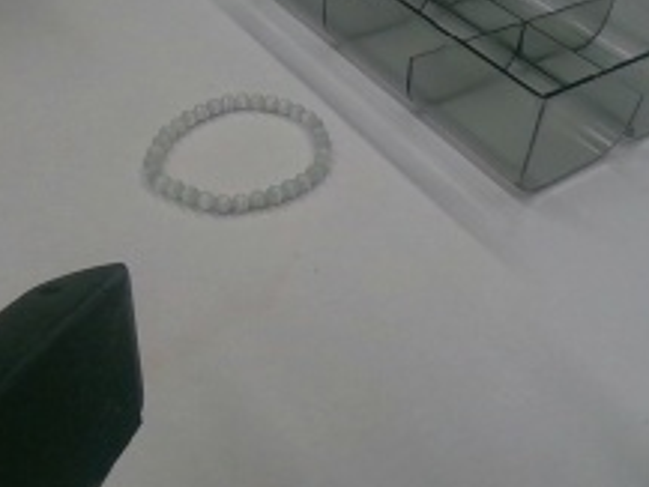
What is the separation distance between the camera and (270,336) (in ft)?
0.600

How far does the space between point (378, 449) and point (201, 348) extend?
55 millimetres

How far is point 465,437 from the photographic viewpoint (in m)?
0.162

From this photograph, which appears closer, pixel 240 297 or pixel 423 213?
pixel 240 297

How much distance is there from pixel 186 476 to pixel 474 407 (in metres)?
0.074

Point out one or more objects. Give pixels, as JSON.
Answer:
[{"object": "bracelet", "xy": [237, 153]}, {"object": "box", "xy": [518, 22]}]

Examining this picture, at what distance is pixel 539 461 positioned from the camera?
15.8 cm

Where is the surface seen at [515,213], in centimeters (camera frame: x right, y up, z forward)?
(6.6, 1.0, 22.1)

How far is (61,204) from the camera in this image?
0.711 ft

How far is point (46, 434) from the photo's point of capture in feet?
0.228

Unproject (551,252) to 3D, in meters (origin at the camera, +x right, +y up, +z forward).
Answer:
(0.075, -0.003, 0.208)

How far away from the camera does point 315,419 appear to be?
16.5 centimetres

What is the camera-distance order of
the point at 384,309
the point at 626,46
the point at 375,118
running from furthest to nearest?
1. the point at 626,46
2. the point at 375,118
3. the point at 384,309

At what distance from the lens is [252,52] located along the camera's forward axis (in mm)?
287

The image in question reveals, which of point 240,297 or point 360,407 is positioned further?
point 240,297

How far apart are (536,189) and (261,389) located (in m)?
0.121

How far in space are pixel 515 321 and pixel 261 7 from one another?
20.5cm

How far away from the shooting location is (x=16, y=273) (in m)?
0.196
